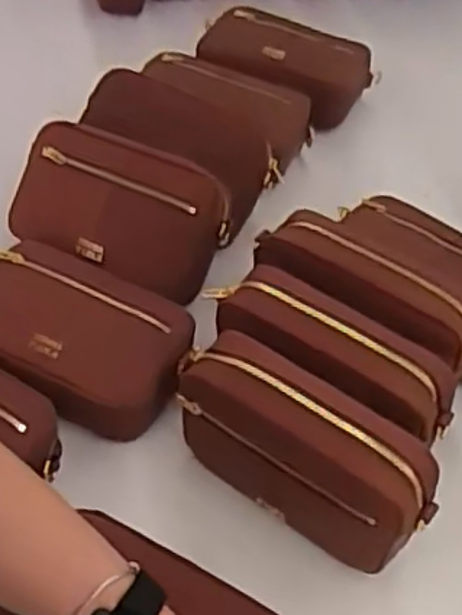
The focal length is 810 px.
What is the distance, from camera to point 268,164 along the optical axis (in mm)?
782

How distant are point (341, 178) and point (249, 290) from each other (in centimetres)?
34.2

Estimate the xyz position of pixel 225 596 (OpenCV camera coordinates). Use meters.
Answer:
(-0.004, 0.194, 0.530)

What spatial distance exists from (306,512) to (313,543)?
4.0 centimetres

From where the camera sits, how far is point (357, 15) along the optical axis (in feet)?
3.554

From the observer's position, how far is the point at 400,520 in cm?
52.5

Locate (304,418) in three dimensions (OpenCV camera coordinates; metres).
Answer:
(0.050, 0.077, 0.553)

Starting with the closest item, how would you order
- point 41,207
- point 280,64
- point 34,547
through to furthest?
point 34,547, point 41,207, point 280,64

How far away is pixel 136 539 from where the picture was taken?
548 millimetres

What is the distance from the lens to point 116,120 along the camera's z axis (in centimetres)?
83.0

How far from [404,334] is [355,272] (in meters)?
0.068

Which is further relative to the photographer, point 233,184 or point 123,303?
point 233,184

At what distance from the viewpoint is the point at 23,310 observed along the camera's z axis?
68.0 centimetres

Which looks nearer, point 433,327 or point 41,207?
point 433,327

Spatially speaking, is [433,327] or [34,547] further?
[433,327]

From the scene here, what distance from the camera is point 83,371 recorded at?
65.2 cm

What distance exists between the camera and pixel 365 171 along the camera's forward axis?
3.069ft

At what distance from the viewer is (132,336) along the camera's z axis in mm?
673

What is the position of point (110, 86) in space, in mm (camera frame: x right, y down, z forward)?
(-119, -217, 820)

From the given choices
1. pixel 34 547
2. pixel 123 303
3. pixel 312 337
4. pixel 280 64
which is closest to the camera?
pixel 34 547

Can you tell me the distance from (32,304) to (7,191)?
0.590 m

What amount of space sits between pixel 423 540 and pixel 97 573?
28.1cm

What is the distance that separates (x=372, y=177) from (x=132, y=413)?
1.422 feet
